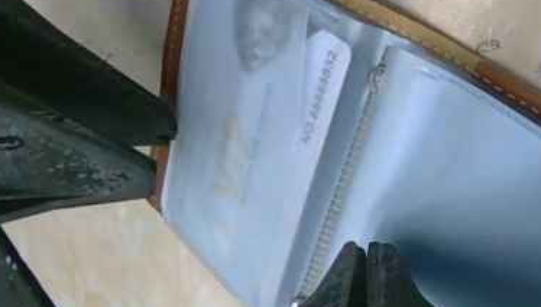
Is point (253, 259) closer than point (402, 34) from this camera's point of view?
No

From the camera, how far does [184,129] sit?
20.3 centimetres

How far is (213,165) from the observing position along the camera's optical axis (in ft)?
0.637

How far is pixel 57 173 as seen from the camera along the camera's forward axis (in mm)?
180

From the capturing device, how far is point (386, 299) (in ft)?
0.343

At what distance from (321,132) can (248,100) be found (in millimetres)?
29

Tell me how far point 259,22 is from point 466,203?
73 mm

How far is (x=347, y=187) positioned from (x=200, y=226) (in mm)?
65

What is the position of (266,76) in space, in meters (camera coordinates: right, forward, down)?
(0.000, 0.168, -0.020)

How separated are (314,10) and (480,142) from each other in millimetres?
53

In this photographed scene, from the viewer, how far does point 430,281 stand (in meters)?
0.141

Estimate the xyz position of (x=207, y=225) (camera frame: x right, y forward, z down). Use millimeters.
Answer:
(-19, 203, 23)

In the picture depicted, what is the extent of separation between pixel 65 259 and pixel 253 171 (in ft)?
0.506

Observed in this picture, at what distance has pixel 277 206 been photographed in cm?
17.5

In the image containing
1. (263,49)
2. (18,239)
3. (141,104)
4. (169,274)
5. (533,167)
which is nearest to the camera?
(533,167)

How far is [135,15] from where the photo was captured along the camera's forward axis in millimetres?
225

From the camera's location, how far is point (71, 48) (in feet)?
0.632

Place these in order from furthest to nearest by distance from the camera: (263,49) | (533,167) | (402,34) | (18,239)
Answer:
1. (18,239)
2. (263,49)
3. (402,34)
4. (533,167)

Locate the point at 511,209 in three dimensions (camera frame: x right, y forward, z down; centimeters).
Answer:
(4.9, 12.2, 1.1)

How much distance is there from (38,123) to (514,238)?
0.390 ft

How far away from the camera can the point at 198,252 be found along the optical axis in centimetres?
21.0

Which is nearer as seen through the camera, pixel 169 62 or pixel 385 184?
pixel 385 184

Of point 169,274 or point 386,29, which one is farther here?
point 169,274
